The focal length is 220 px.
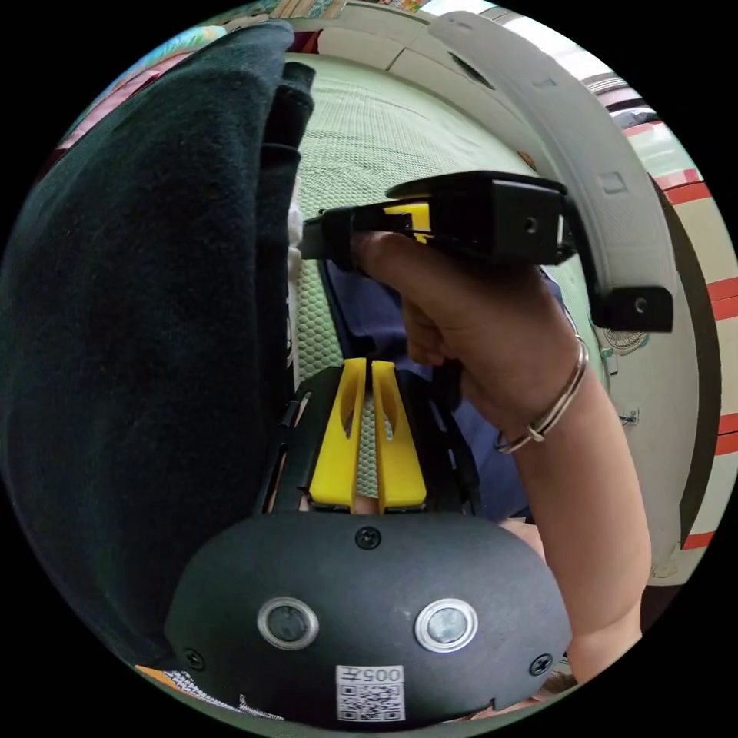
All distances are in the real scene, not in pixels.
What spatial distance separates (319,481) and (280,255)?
8.9 cm

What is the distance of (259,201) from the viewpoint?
0.058 meters

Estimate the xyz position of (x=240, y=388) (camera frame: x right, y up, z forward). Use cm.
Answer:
(-4.2, -0.5, 6.0)

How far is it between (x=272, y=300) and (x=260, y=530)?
8.2 centimetres

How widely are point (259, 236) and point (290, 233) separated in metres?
0.048

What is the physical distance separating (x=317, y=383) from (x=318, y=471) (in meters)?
0.045

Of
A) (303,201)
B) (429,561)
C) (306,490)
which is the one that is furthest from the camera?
(303,201)

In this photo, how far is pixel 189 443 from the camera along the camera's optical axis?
4.6cm

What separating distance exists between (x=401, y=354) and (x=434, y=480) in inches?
7.22

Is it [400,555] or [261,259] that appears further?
[261,259]

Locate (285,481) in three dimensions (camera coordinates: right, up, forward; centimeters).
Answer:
(-2.9, -3.6, 6.4)

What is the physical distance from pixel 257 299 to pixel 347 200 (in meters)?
0.262

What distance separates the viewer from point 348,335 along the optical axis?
8.75 inches

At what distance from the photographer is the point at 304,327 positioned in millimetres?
206

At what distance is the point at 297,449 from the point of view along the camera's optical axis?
0.073 meters

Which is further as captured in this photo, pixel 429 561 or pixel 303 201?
pixel 303 201

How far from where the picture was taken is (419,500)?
0.062 m

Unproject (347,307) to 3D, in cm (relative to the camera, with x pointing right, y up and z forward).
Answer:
(-2.7, 7.2, 22.3)

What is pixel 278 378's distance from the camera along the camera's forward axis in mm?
97

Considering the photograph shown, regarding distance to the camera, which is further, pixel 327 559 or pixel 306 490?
pixel 306 490

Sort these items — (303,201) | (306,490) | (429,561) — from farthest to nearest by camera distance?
(303,201)
(306,490)
(429,561)

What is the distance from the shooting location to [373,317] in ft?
0.763

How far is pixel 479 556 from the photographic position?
41mm
